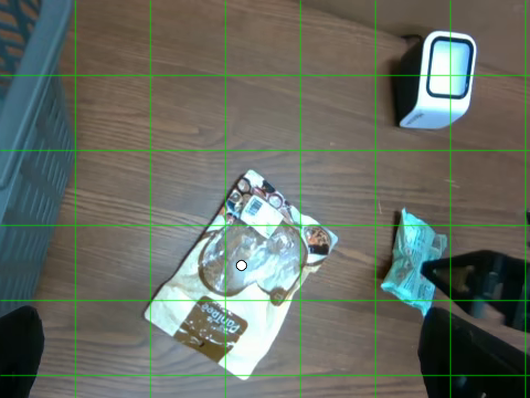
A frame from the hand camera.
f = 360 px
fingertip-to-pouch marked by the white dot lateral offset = 18 millimetres to the right
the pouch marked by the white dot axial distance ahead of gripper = 301 millimetres
